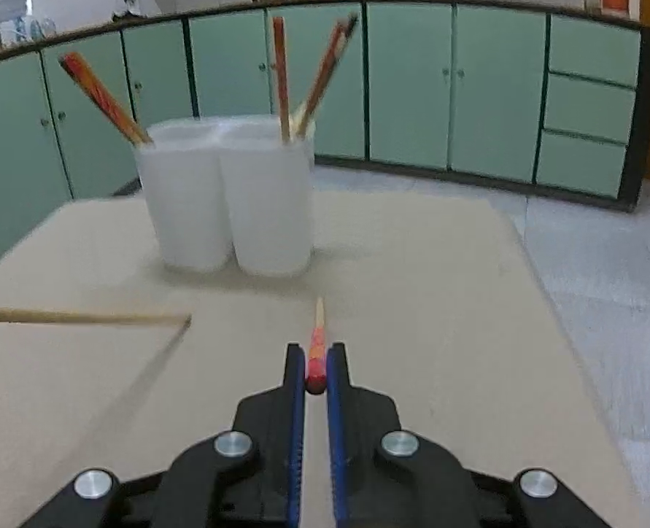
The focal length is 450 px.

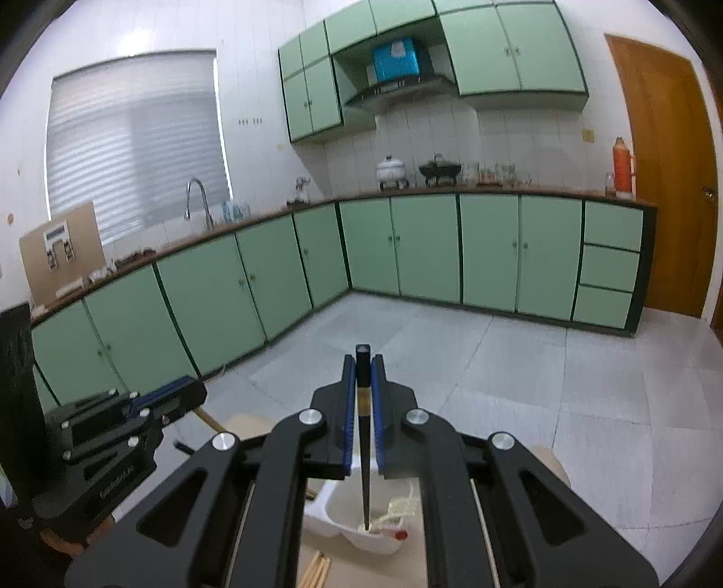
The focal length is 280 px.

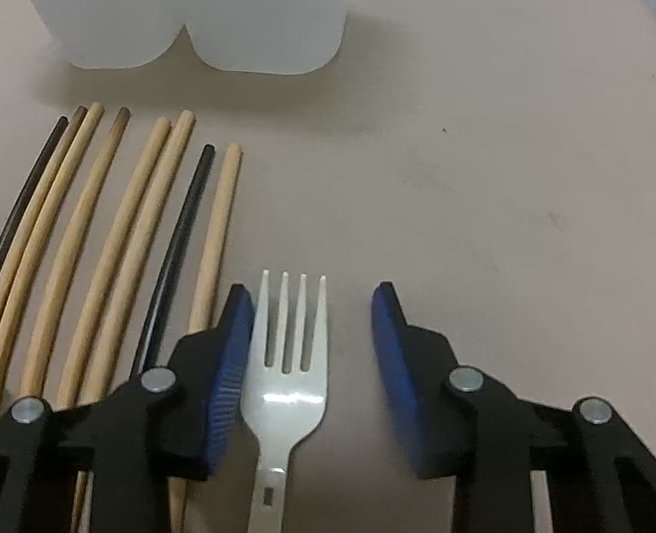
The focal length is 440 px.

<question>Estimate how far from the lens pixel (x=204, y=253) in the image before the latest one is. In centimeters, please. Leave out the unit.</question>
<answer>127.2</answer>
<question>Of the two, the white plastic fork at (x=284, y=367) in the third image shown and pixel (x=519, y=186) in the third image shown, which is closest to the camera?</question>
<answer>white plastic fork at (x=284, y=367) in the third image shown</answer>
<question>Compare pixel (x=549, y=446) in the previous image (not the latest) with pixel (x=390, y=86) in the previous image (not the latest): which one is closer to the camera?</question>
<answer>pixel (x=549, y=446) in the previous image (not the latest)</answer>
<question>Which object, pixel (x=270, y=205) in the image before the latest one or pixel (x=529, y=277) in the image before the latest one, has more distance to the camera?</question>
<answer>pixel (x=270, y=205) in the image before the latest one</answer>
